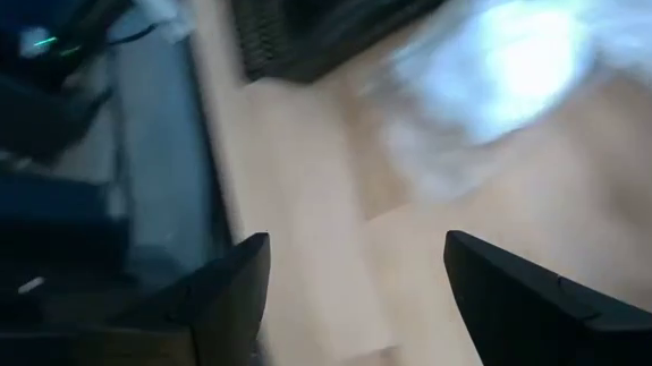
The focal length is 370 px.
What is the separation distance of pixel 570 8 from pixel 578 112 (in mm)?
47

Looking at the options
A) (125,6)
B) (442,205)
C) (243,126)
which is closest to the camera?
(442,205)

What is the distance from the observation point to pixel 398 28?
0.226m

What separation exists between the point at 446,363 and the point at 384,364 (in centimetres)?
3.5

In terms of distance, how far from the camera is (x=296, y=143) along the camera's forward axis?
0.263 m

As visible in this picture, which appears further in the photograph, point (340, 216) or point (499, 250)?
point (340, 216)

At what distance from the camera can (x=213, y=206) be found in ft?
0.980

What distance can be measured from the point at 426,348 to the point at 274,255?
4.60 inches

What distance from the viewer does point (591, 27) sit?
0.160m

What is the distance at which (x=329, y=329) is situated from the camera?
0.226 m

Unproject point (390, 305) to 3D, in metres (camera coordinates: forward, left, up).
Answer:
(0.207, -0.036, -0.069)

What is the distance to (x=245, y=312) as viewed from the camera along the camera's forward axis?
0.082m

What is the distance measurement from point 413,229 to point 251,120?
0.158 meters

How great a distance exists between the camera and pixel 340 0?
9.99 inches

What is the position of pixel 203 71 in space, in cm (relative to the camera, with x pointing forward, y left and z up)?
(33.9, 11.3, 10.3)

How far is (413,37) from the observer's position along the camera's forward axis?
0.691 ft

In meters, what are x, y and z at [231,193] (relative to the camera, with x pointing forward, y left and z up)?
(0.293, 0.075, -0.008)

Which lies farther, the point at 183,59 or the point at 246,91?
the point at 183,59

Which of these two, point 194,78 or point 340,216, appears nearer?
point 340,216

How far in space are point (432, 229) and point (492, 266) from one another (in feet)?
0.399

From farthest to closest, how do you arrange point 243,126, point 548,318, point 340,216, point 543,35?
1. point 243,126
2. point 340,216
3. point 543,35
4. point 548,318

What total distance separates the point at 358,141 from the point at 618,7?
0.459ft

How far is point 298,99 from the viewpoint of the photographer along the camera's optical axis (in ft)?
0.880
